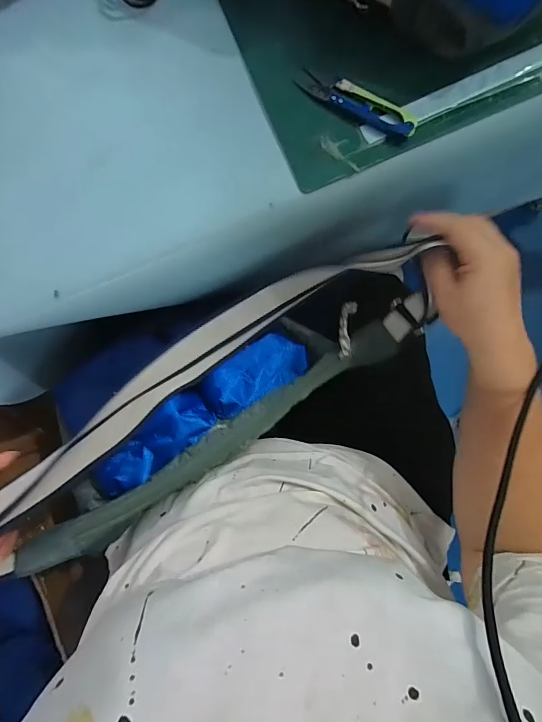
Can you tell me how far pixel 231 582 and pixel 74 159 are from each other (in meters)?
0.389

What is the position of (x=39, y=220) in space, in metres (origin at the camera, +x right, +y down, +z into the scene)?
(-0.221, -0.134, 0.352)

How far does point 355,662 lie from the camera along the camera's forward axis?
0.196 metres

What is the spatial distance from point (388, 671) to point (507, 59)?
473 mm

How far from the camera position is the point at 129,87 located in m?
0.346

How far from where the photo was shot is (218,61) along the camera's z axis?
0.347 m

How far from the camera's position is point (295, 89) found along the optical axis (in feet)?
1.101

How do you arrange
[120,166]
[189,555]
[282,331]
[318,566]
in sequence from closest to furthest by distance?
[318,566], [189,555], [120,166], [282,331]

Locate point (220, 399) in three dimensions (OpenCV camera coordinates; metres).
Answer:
(-0.056, 0.042, 0.408)

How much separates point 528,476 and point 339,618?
0.230 metres

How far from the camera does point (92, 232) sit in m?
0.369

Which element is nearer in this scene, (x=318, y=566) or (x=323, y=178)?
(x=318, y=566)

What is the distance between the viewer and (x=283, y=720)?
0.587 ft

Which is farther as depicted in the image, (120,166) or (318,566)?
(120,166)

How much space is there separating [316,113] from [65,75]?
0.239 m

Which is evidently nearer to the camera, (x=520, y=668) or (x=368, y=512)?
(x=520, y=668)

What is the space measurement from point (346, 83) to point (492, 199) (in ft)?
1.030

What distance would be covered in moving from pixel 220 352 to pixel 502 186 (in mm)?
450

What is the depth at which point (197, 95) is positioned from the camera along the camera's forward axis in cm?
35.0

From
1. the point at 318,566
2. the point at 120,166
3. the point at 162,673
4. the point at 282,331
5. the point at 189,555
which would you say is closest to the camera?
the point at 162,673

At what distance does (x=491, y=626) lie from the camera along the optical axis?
201 mm

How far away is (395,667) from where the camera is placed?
0.637ft

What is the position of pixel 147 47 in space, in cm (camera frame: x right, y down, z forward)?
(-11.7, -29.8, 35.0)
